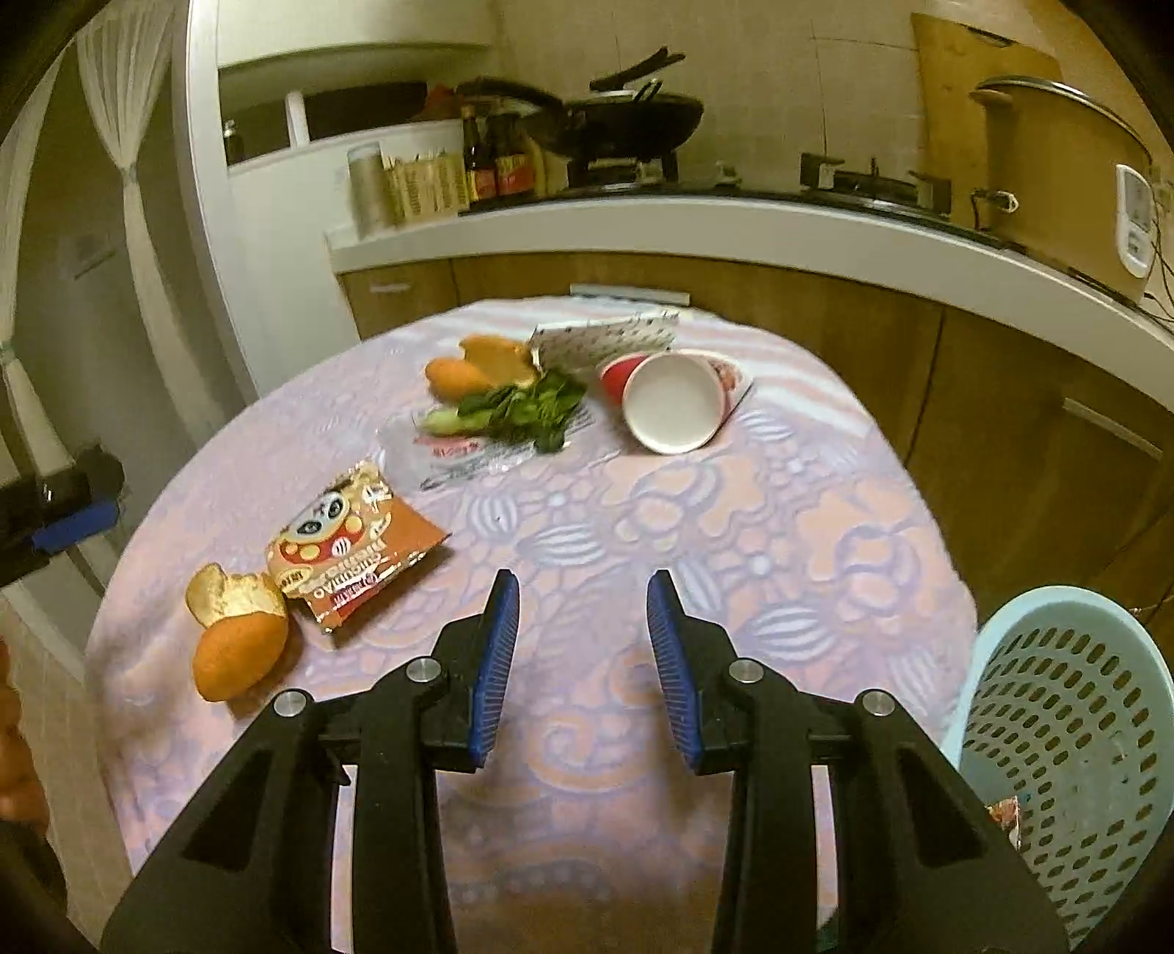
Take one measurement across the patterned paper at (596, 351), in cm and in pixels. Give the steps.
Real size: about 8.2 cm
Endpoints: (538, 359), (671, 343)
Size in the image = sqrt((671 - 538)^2 + (359 - 343)^2) = 134 px
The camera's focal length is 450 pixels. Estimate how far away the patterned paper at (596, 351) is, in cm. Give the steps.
Distance from the camera = focal length * real size / size in the image = 450 * 8.2 / 134 = 27.5 cm
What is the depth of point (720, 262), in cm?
35.6
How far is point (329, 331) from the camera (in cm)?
80.0
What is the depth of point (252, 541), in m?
0.221
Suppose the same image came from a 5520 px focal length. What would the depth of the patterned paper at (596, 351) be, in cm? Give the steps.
Distance from the camera = focal length * real size / size in the image = 5520 * 8.2 / 134 = 337.8 cm
